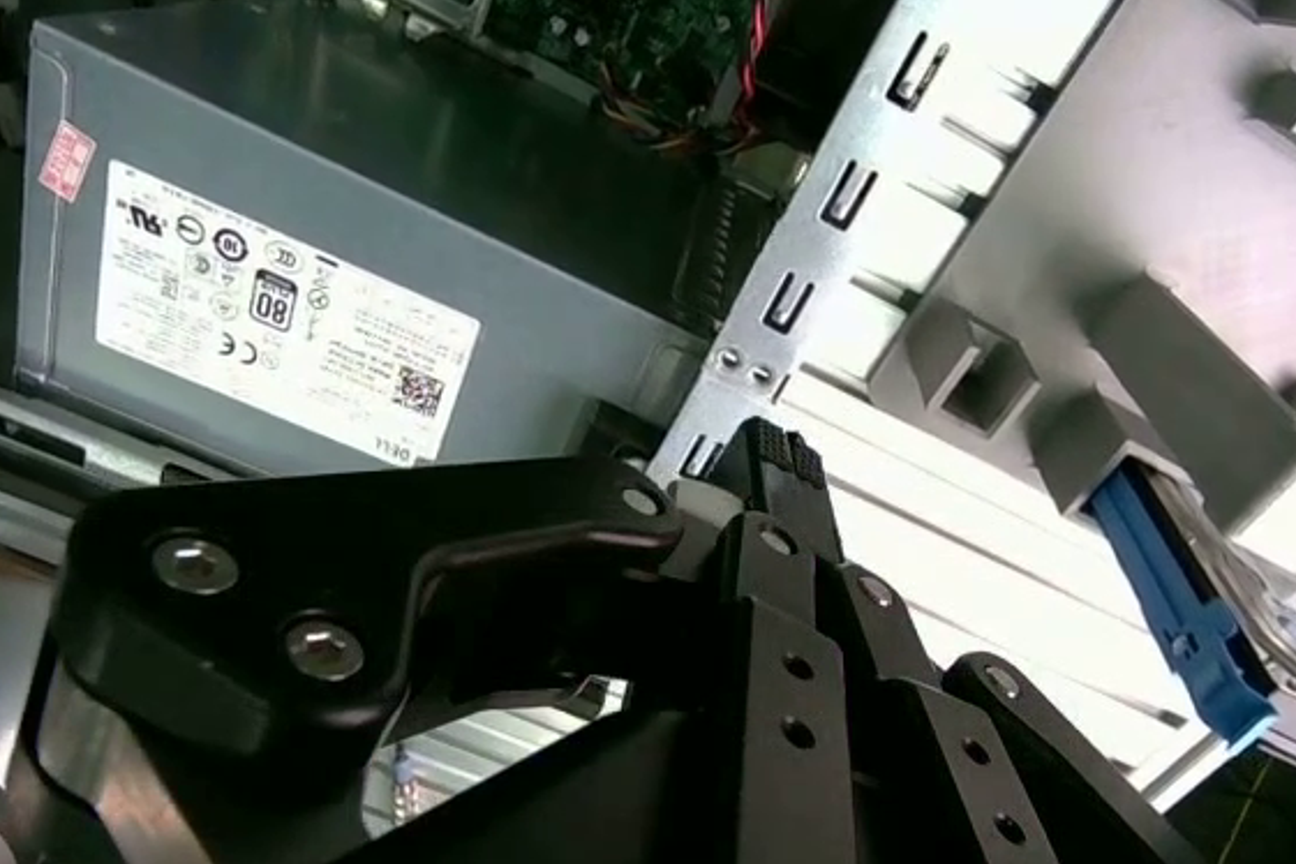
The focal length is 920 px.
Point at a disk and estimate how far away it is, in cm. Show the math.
Position in the image: (1188, 622)
Edges: (1148, 624), (1213, 588)
Size in pixels = sqrt((1213 - 1148)^2 + (624 - 588)^2) = 74 px
Real size: about 2.1 cm
Distance from the camera = focal length * real size / size in pixels = 920 * 2.1 / 74 = 26.1 cm
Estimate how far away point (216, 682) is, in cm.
6.6
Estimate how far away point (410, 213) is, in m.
0.181
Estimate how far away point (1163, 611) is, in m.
0.279
